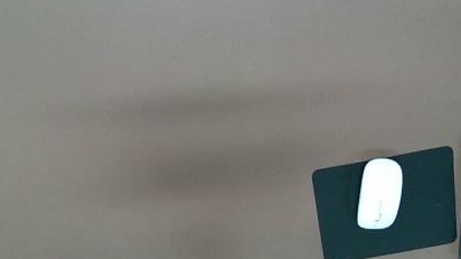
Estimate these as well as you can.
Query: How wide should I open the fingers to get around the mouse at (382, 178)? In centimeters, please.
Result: 5.7 cm
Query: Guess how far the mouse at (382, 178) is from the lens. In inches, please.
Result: 24.2 in
